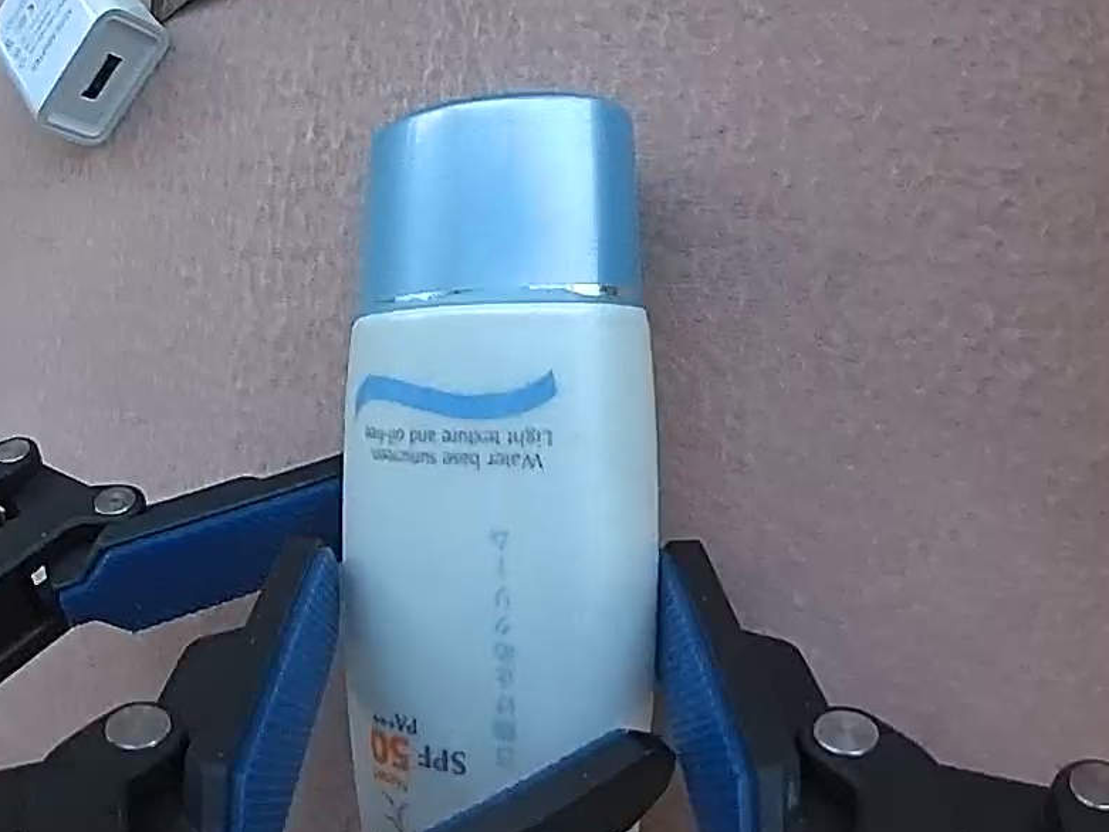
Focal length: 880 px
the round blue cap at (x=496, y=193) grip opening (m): 0.04
